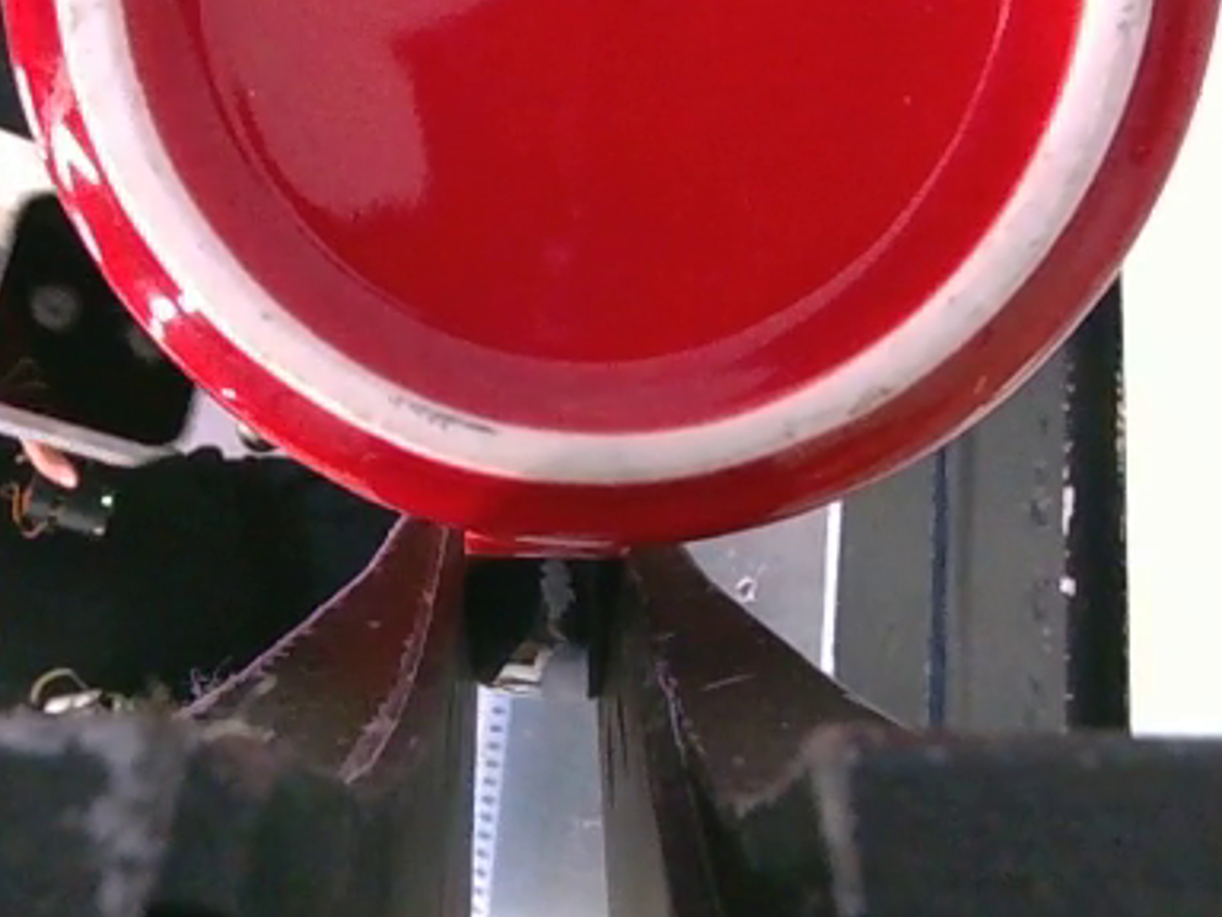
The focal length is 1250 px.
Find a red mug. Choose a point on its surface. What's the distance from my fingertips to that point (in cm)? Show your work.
Where the fingertips would meet: pixel (545, 486), depth ≈ 14.9 cm
Red mug: pixel (615, 27), depth ≈ 10.1 cm
Forward = object depth - fingertip depth = 10.1 - 14.9 = -4.8 cm
Right of the fingertips ≈ 0.6 cm
Down from the fingertips ≈ -4.3 cm
Straight-line distance = √(forward² + right² + down²) = √((-4.8)² + 0.6² + (-4.3)²) = 6.5 cm
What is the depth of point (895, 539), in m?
0.475
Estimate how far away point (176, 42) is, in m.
0.096
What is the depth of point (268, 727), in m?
0.072
